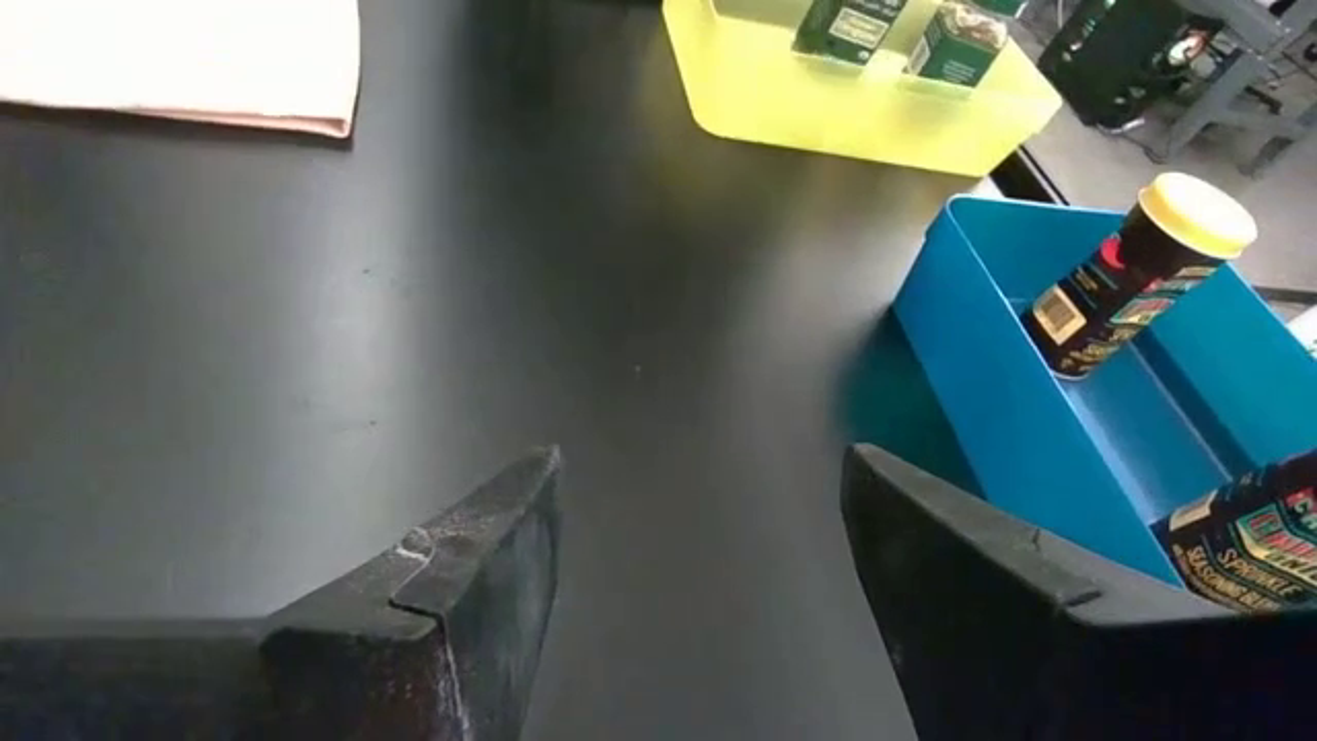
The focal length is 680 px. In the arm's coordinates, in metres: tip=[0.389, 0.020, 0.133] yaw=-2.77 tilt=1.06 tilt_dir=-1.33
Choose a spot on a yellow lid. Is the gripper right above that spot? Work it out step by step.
Yellow lid: at (1186, 204)
Going straight down, the gripper lands at: (585, 698)
Offset right in the image ≈ 0.250 m
Offset up in the image ≈ 0.200 m
Image right, in the arm's axes = (cos(yaw), sin(yaw)) = (cos(-2.77), sin(-2.77)) = (-0.932, -0.363)
Image up, in the arm's axes = (-sin(yaw), cos(yaw)) = (0.363, -0.932)
Move = offset right · image right + offset up · image up = 0.250 · (-0.932, -0.363) + 0.200 · (0.363, -0.932) = (-0.160, -0.277) m
New position = tip + move = (0.389, 0.020) + (-0.160, -0.277) = (0.229, -0.257) m
Distance to move = √((-0.160)² + (-0.277)²) = 0.320 m
Lined up (within 0.02 m)? 0.320 ≥ 0.02, so no
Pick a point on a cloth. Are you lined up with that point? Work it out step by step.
Cloth: at (243, 62)
Going straight down, the gripper lands at: (585, 698)
Offset right in the image ≈ -0.200 m
Offset up in the image ≈ 0.281 m
Image right, in the arm's axes = (cos(yaw), sin(yaw)) = (cos(-2.77), sin(-2.77)) = (-0.932, -0.363)
Image up, in the arm's axes = (-sin(yaw), cos(yaw)) = (0.363, -0.932)
Move = offset right · image right + offset up · image up = -0.200 · (-0.932, -0.363) + 0.281 · (0.363, -0.932) = (0.288, -0.189) m
New position = tip + move = (0.389, 0.020) + (0.288, -0.189) = (0.677, -0.169) m
Distance to move = √(0.288² + (-0.189)²) = 0.344 m
Lined up (within 0.02 m)? 0.344 ≥ 0.02, so no
